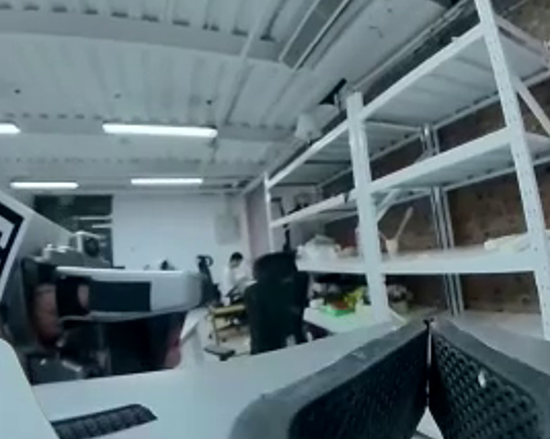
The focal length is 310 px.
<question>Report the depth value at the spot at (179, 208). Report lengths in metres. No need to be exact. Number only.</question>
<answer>6.64</answer>
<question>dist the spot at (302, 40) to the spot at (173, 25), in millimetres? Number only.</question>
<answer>1068</answer>
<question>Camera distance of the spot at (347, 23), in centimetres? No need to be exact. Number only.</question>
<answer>186</answer>
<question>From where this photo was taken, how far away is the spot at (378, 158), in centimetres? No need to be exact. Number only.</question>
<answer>247</answer>
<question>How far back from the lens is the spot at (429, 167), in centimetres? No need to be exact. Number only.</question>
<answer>112</answer>
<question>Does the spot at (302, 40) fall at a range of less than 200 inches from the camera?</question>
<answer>yep</answer>
